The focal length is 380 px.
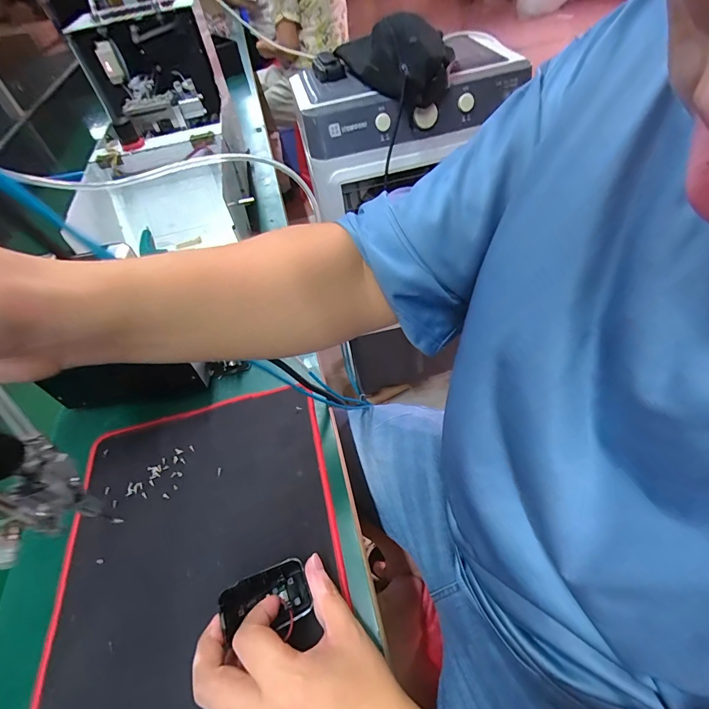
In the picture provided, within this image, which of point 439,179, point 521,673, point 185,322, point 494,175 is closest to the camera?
point 185,322

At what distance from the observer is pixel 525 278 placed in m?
0.236

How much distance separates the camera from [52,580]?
1.045ft

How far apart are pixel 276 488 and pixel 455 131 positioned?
0.674 m

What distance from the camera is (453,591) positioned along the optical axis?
0.431m

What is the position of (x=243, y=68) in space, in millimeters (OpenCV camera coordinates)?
(-381, -965, 1378)

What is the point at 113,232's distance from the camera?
24.60 inches

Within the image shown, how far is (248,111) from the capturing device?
1339mm

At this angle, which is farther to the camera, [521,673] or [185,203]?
[185,203]

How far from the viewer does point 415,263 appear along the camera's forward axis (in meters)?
0.293

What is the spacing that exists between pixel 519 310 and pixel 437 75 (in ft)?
1.953

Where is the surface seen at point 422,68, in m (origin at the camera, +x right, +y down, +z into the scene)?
(0.109, -0.452, 0.646)

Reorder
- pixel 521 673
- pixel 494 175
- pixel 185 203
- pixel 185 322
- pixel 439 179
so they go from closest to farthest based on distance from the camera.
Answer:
pixel 185 322 < pixel 494 175 < pixel 439 179 < pixel 521 673 < pixel 185 203

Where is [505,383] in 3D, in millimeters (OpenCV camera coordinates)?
(100, 21, 249)

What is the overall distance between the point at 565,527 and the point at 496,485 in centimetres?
6.2

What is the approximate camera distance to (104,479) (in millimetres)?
400

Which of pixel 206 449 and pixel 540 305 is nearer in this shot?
pixel 540 305

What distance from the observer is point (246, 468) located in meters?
0.404

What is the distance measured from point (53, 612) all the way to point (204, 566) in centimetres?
12.4

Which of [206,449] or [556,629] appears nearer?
[556,629]

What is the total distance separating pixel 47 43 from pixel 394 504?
2.356 m

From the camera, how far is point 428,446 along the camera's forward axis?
0.511 metres

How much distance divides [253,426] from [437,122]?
0.602 metres
